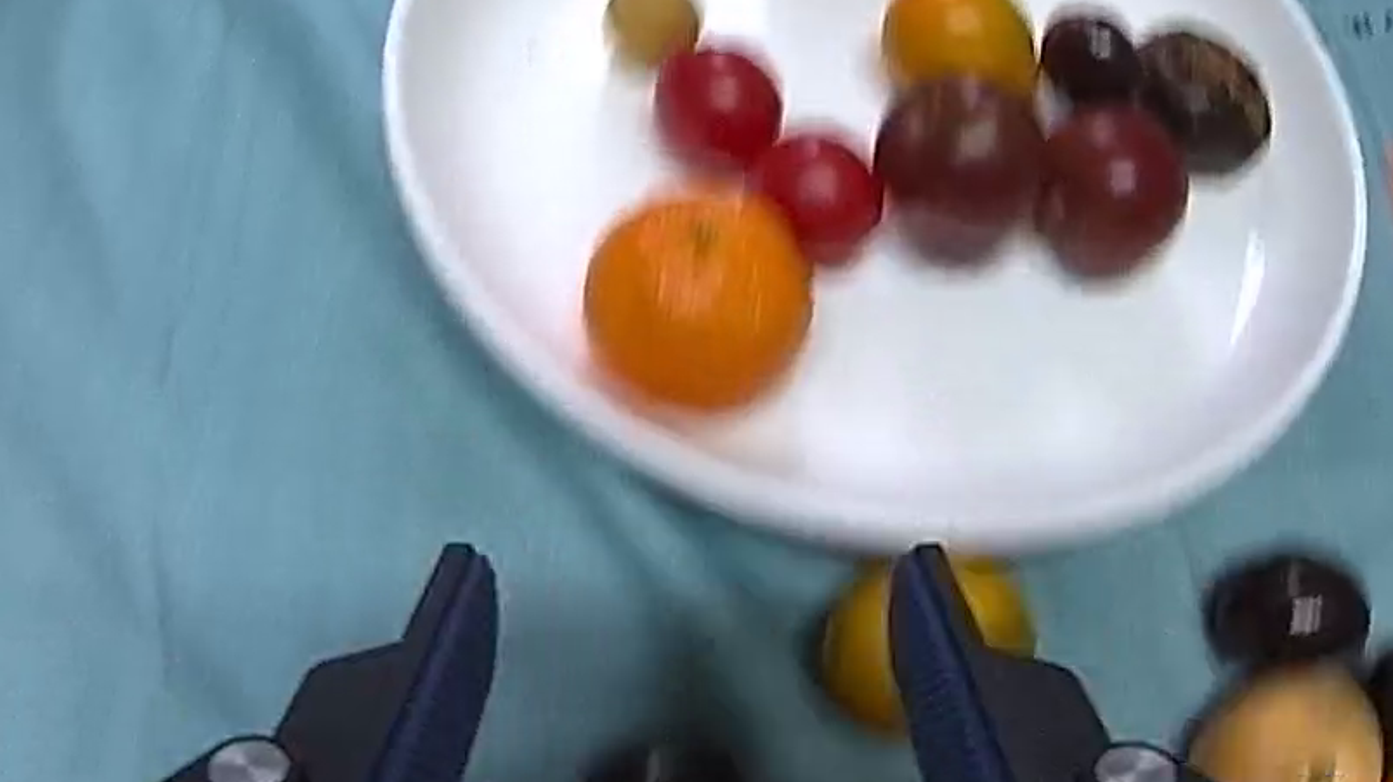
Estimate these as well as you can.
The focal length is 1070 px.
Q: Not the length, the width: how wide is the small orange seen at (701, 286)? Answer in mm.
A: 44 mm.
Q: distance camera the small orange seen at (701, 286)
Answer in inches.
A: 8.0 in.
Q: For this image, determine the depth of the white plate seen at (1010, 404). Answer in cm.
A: 23.4 cm.
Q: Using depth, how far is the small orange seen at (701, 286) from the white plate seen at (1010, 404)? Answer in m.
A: 0.082 m.
